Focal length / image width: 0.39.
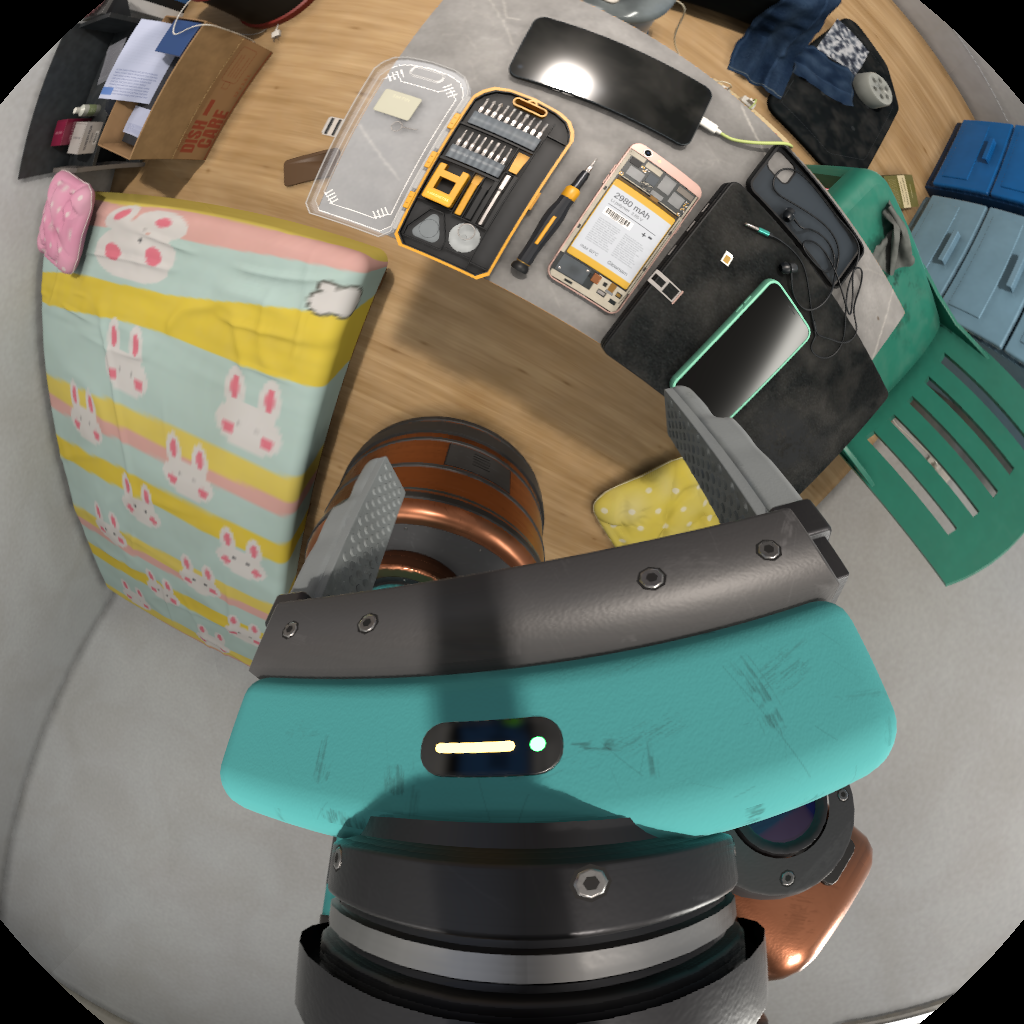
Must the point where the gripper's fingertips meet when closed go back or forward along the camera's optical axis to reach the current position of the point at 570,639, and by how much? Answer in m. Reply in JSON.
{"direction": "back", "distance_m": 0.096}

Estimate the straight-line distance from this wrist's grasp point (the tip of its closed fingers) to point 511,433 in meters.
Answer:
0.96

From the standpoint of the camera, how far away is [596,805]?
3.5 cm

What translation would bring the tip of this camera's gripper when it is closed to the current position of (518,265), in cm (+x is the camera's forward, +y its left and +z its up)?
(13.4, 0.0, 17.8)

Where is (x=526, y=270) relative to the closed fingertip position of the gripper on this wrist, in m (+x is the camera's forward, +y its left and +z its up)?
(0.139, -0.007, 0.176)

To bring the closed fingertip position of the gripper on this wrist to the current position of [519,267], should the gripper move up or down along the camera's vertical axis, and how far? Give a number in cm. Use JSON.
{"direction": "up", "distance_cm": 17.6}

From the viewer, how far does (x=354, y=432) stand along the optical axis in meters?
1.09

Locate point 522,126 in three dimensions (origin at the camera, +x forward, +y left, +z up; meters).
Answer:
(0.207, -0.008, 0.307)

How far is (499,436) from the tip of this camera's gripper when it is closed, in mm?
891

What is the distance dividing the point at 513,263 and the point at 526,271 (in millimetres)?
13

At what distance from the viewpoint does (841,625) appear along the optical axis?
40mm

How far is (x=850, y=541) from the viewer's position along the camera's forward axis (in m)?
1.05

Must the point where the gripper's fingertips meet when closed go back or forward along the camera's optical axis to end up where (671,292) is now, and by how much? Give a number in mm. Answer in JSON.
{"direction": "forward", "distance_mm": 137}

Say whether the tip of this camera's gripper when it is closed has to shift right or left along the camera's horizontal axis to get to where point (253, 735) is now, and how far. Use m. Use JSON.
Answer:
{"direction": "left", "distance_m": 0.051}

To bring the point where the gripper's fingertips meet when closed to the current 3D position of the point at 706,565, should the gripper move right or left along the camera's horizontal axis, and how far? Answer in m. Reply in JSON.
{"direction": "right", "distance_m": 0.026}

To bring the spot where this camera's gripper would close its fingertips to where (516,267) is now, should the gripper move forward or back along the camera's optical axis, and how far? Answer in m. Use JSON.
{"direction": "forward", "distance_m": 0.135}

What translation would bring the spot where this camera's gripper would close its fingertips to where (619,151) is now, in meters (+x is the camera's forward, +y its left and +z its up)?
(0.073, -0.085, 0.275)

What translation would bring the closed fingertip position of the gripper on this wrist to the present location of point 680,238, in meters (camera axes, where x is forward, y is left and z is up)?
(0.115, -0.142, 0.212)
